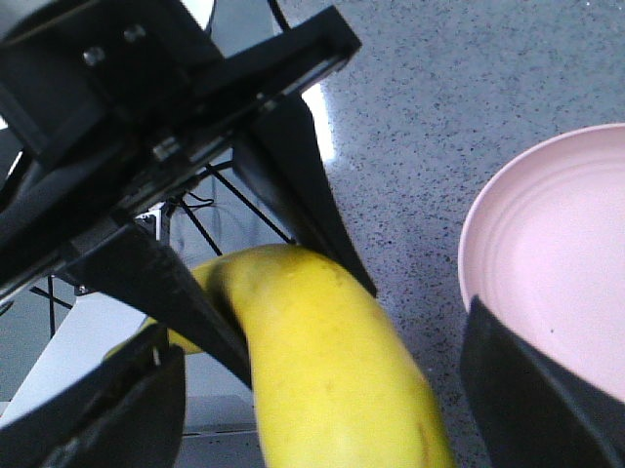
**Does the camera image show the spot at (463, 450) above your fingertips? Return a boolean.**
false

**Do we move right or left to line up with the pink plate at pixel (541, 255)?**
right

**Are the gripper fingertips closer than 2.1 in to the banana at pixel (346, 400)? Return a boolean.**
true

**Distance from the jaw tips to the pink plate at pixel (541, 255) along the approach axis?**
~18.0 cm

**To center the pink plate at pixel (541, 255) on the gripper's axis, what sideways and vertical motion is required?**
right 14.1 cm, down 5.5 cm

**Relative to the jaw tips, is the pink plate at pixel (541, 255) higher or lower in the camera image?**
higher

